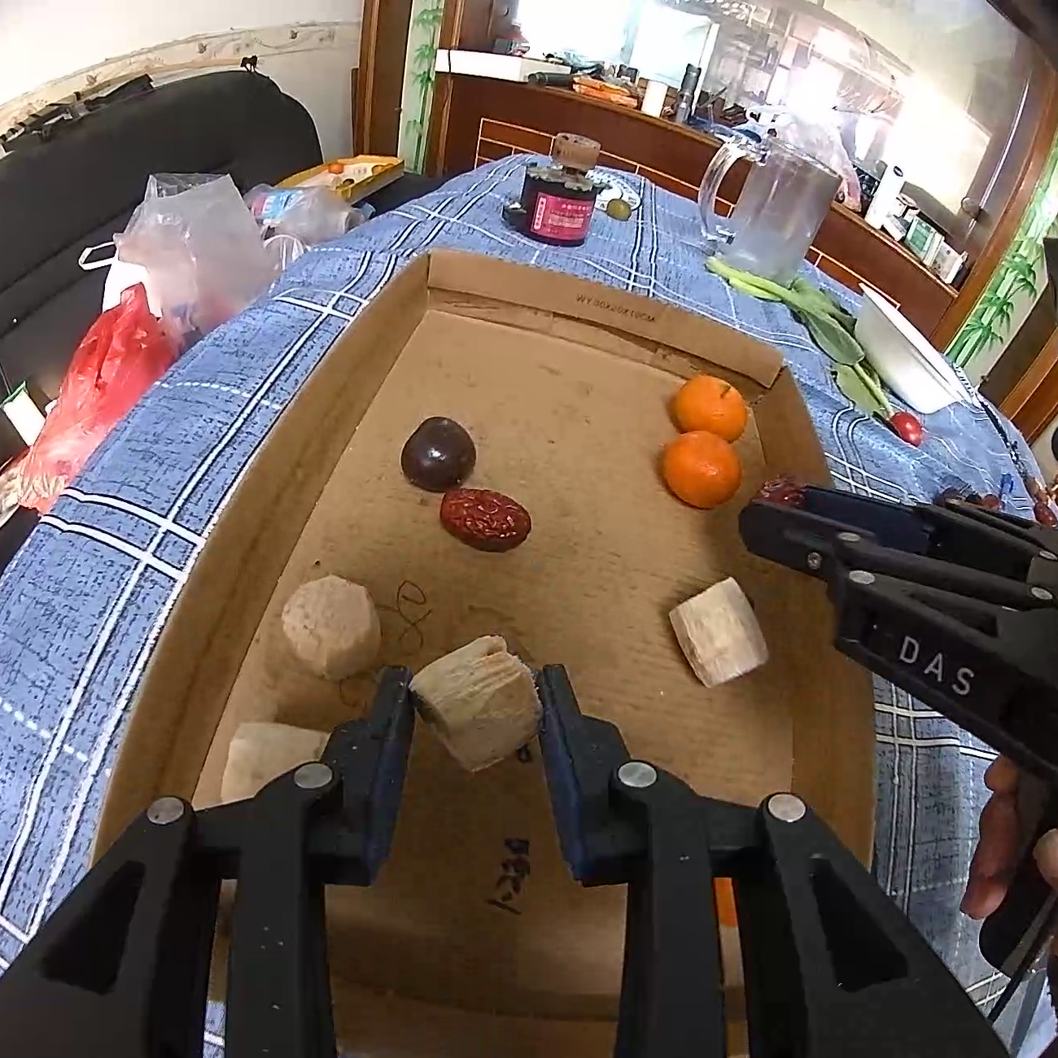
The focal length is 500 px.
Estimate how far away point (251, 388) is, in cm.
19.4
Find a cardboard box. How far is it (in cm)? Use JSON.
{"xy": [330, 383], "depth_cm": 17.0}
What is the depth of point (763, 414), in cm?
23.6
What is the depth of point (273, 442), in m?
0.144
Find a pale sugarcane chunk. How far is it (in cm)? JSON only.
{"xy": [478, 705], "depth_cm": 9.9}
